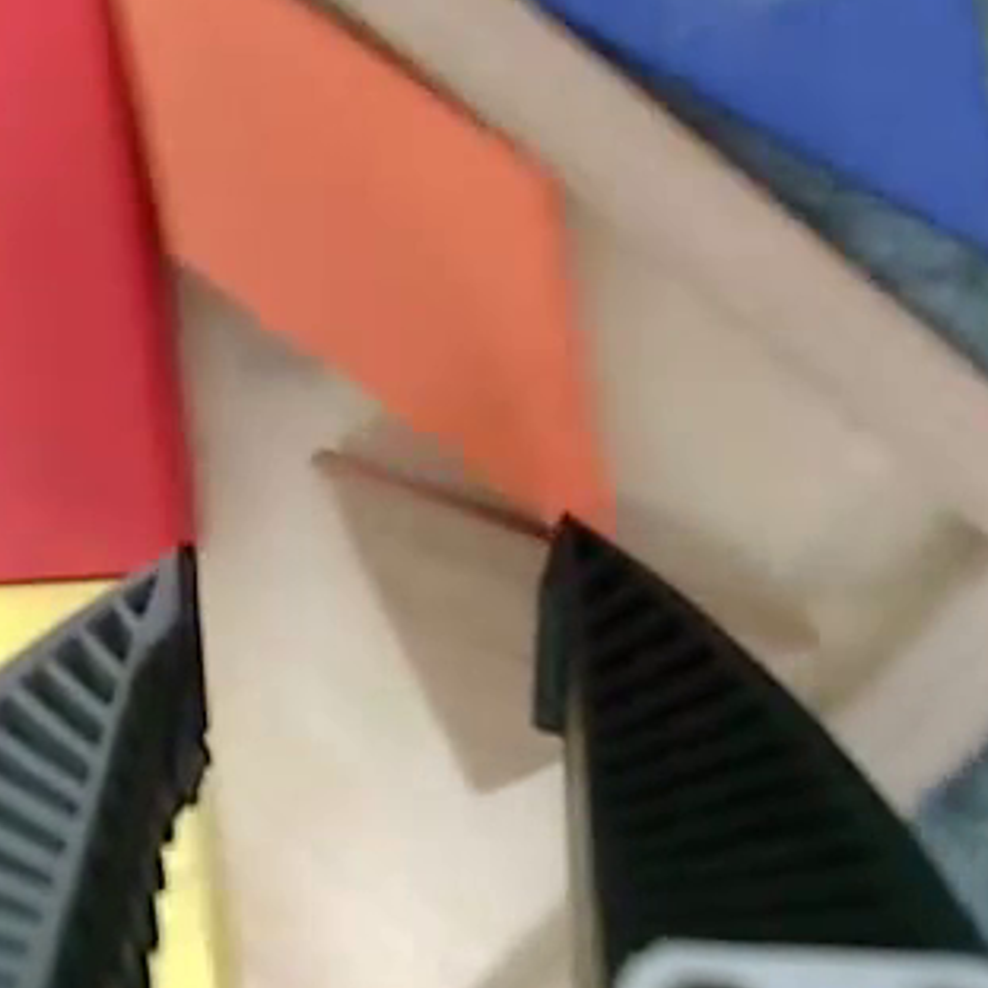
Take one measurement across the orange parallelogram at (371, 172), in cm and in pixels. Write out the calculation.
True span ≈ 2.6 cm
Endpoints: (265, 322), (433, 87)
Span in the image = √((433 − 265)² + (322 − 87)²) = 289 px
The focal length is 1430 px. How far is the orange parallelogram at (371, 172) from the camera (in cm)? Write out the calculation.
Depth = focal length × true span / span in the image = 1430 × 2.6 / 289 = 12.9 cm
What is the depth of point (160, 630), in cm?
11.2
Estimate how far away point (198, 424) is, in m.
0.137
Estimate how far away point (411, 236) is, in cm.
12.6
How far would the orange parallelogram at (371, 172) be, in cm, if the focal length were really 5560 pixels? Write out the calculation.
Depth = focal length × true span / span in the image = 5560 × 2.6 / 289 = 50.0 cm
